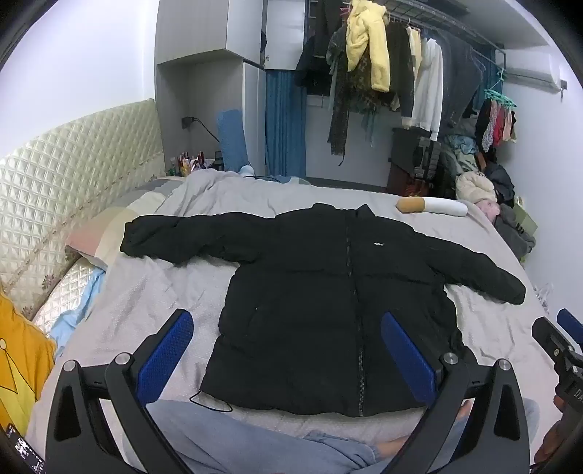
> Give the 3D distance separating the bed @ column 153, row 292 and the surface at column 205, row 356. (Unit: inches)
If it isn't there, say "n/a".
8.8 inches.
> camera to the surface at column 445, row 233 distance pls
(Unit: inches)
31.2 inches.
